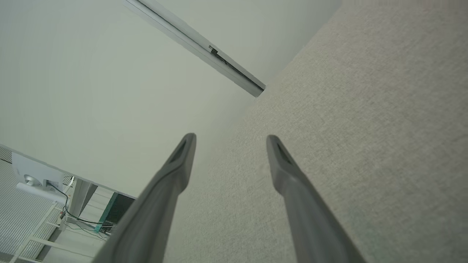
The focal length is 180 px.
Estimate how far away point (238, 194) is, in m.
0.264
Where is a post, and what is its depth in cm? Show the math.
Location: (197, 44)
Opposite edges: (189, 50), (200, 34)
Size in pixels = √((200 − 189)² + (50 − 34)²) = 19 px
Physical size ≈ 6.5 cm
Distance from the camera = focal length × physical size / size in pixels = 180 × 6.5 / 19 = 61.6 cm
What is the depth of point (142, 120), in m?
0.793
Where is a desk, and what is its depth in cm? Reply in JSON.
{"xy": [365, 127], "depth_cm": 16.0}
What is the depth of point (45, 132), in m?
0.831
